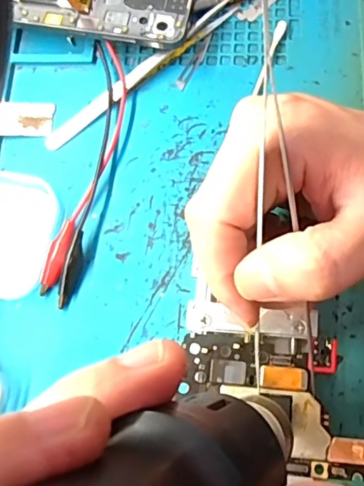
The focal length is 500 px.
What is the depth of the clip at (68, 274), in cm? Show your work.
Edge pixels: (82, 231), (59, 308)
Physical span ≈ 4.1 cm
Span in the image = sqrt((82 - 59)^2 + (308 - 231)^2) = 80 px
Distance = focal length * physical span / span in the image = 500 * 4.1 / 80 = 25.6 cm
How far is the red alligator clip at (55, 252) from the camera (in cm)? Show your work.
Edge pixels: (69, 219), (43, 295)
Physical span ≈ 4.1 cm
Span in the image = sqrt((69 - 43)^2 + (295 - 219)^2) = 80 px
Distance = focal length * physical span / span in the image = 500 * 4.1 / 80 = 25.6 cm
